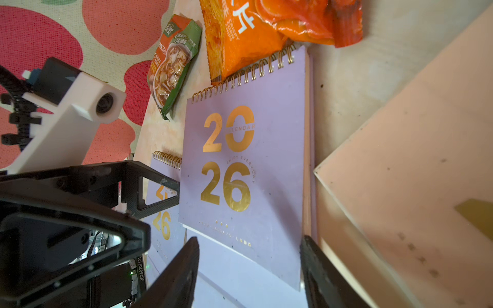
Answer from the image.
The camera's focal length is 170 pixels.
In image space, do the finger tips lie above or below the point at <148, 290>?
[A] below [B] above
B
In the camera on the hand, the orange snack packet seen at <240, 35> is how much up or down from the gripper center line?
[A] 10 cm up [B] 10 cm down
A
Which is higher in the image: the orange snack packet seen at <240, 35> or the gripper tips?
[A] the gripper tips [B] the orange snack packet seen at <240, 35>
B
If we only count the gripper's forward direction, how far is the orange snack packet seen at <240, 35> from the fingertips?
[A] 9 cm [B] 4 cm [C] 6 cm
A
